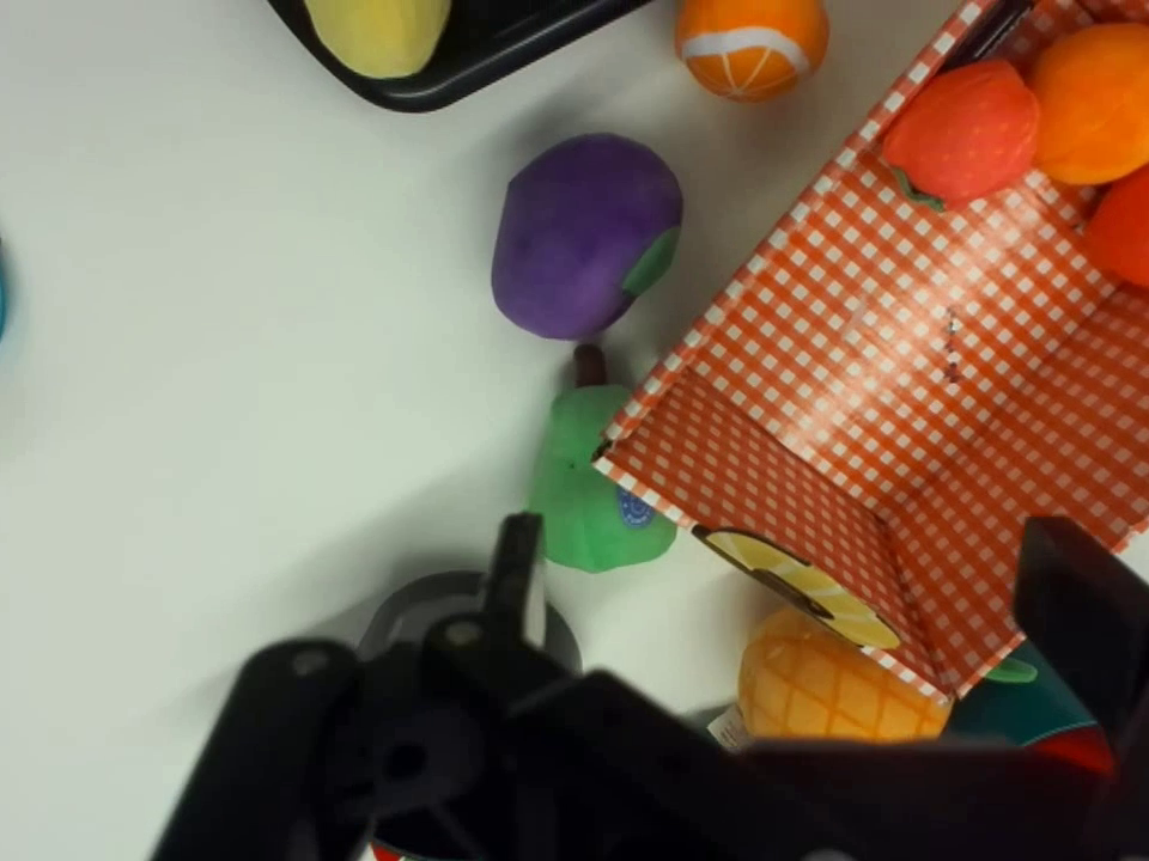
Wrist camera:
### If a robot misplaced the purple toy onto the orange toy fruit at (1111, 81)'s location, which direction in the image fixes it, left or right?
left

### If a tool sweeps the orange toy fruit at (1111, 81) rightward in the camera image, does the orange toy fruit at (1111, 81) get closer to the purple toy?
no

